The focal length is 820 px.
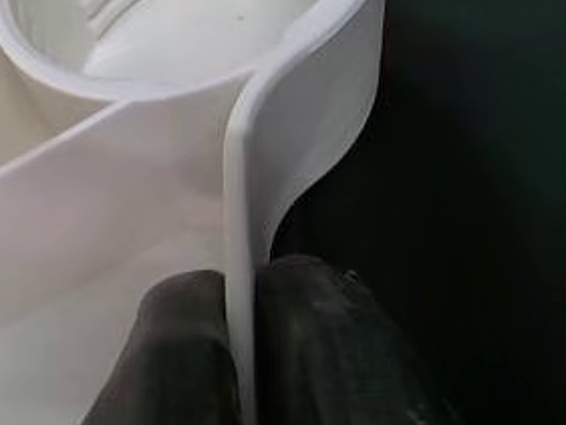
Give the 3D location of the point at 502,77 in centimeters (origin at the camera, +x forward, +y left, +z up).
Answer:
(12.2, -3.0, 1.9)

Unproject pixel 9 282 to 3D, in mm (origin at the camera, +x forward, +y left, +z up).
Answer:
(112, 38, -10)

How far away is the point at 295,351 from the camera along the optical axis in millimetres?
71

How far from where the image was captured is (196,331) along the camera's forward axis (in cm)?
7.3

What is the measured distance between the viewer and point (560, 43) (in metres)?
0.125

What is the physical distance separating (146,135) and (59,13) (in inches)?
1.54

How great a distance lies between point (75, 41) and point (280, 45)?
4.8cm

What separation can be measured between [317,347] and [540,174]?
5.6 centimetres

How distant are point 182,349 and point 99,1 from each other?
7.8 cm

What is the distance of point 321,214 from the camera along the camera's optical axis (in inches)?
4.60

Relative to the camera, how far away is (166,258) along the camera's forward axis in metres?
0.119

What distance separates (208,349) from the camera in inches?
2.79

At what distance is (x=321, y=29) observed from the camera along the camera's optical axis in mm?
94

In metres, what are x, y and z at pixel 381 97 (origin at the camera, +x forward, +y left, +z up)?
(0.120, -0.014, 0.016)

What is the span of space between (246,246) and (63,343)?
43mm

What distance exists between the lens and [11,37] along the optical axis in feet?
0.352

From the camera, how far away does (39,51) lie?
11.1cm

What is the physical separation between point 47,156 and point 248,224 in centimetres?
2.6
